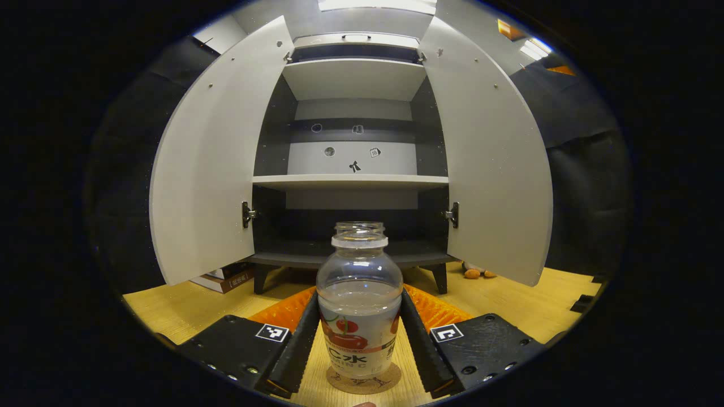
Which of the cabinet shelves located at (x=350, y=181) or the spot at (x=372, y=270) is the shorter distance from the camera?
the spot at (x=372, y=270)

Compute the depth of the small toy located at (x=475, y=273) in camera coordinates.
42.6 cm

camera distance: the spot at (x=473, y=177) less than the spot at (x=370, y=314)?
no

